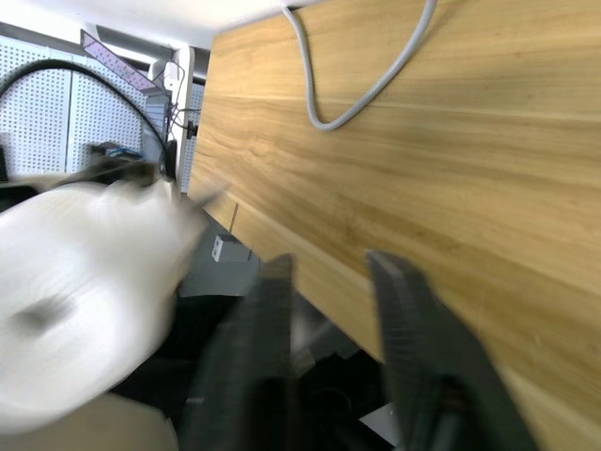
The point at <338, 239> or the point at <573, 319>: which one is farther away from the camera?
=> point at <338, 239>
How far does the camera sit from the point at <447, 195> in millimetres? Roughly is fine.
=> 245
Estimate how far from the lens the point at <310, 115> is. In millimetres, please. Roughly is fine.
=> 368
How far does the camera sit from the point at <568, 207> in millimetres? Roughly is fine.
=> 187
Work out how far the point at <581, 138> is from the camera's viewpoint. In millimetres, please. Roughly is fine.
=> 185
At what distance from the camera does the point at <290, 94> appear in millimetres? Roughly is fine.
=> 417
